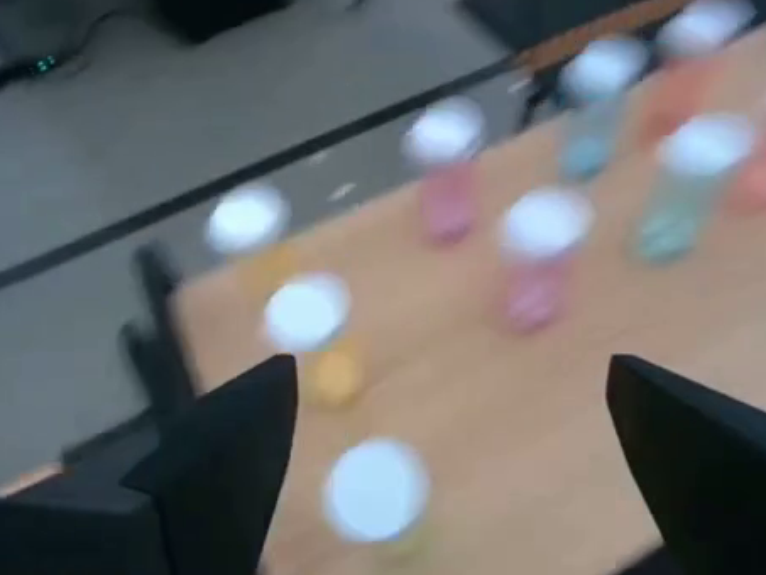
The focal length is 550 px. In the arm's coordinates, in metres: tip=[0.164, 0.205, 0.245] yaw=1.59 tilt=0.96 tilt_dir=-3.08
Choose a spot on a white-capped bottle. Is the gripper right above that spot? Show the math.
White-capped bottle: at (604, 71)
Spot straight below the gripper: (452, 508)
Gap right in the image ≈ 0.074 m
Gap up in the image ≈ 0.160 m
Image right, in the arm's axes = (cos(yaw), sin(yaw)) = (cos(1.59), sin(1.59)) = (-0.019, 1.000)
Image up, in the arm's axes = (-sin(yaw), cos(yaw)) = (-1.000, -0.019)
Move = gap right × image right + gap up × image up = 0.074 × (-0.019, 1.000) + 0.160 × (-1.000, -0.019) = (-0.161, 0.071) m
Goal = tip + move = (0.164, 0.205) + (-0.161, 0.071) = (0.003, 0.276) m
Length of the move = √((-0.161)² + 0.071²) = 0.176 m
Lined up (within 0.02 m)? 0.176 ≥ 0.02, so no
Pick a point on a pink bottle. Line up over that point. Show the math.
Pink bottle: at (547, 220)
Spot straight below the gripper: (452, 508)
Gap right in the image ≈ 0.038 m
Gap up in the image ≈ 0.080 m
Image right, in the arm's axes = (cos(yaw), sin(yaw)) = (cos(1.59), sin(1.59)) = (-0.019, 1.000)
Image up, in the arm's axes = (-sin(yaw), cos(yaw)) = (-1.000, -0.019)
Move = gap right × image right + gap up × image up = 0.038 × (-0.019, 1.000) + 0.080 × (-1.000, -0.019) = (-0.081, 0.036) m
Goal = tip + move = (0.164, 0.205) + (-0.081, 0.036) = (0.083, 0.241) m
Length of the move = √((-0.081)² + 0.036²) = 0.089 m
Lined up before moving (within 0.02 m)? 0.089 ≥ 0.02, so no
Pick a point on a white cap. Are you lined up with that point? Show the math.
White cap: at (377, 479)
Spot straight below the gripper: (452, 508)
Gap right in the image ≈ -0.020 m
Gap up in the image ≈ -0.005 m (measured parallel to the ground, though from here the point appears above the landing spot)
Image right, in the arm's axes = (cos(yaw), sin(yaw)) = (cos(1.59), sin(1.59)) = (-0.019, 1.000)
Image up, in the arm's axes = (-sin(yaw), cos(yaw)) = (-1.000, -0.019)
Move = gap right × image right + gap up × image up = -0.020 × (-0.019, 1.000) + (-0.005) × (-1.000, -0.019) = (0.005, -0.020) m
Goal = tip + move = (0.164, 0.205) + (0.005, -0.020) = (0.169, 0.185) m
Length of the move = √(0.005² + (-0.020)²) = 0.021 m
Lined up (within 0.02 m)? 0.021 ≥ 0.02, so no
